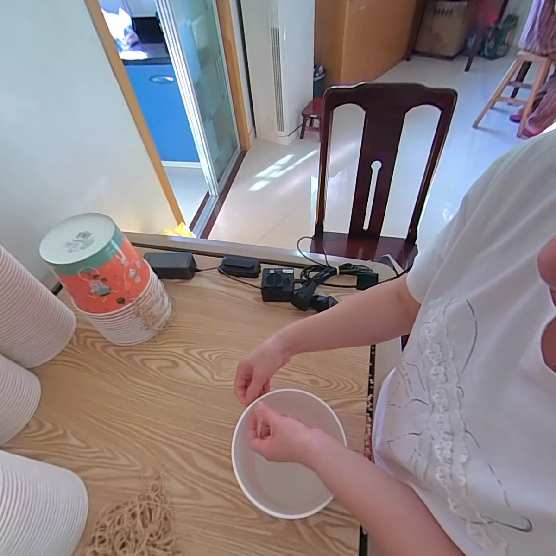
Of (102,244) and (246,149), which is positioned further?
(246,149)

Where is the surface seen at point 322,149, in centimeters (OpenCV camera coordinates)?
(16.6, -48.0, 119.1)

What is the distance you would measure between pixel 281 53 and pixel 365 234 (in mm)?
1758

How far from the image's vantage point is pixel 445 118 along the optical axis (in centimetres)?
107.4

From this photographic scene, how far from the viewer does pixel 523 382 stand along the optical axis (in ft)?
0.79

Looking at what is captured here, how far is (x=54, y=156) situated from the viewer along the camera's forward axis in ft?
4.35

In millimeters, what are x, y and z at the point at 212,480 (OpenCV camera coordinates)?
(-112, 349, 548)

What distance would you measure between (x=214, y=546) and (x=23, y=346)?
1.725ft

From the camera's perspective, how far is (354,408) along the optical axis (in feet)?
2.00

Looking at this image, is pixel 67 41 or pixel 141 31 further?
pixel 141 31

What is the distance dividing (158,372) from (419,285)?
0.55 metres

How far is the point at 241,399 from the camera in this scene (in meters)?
0.53

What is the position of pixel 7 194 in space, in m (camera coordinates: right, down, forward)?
(-1.182, -0.363, 1.388)

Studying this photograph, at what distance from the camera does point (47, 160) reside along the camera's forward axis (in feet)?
4.37

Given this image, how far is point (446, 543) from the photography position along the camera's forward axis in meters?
0.32

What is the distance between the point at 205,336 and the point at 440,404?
522 millimetres

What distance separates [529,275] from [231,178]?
244.2cm

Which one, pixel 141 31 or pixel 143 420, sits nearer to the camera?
pixel 143 420

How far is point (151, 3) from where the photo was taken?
2.06 metres

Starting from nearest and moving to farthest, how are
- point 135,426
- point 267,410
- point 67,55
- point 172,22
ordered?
point 267,410 < point 135,426 < point 67,55 < point 172,22

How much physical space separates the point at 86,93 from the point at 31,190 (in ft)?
1.69

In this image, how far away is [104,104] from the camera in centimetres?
121.2

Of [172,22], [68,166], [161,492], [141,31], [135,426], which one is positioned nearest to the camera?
[161,492]
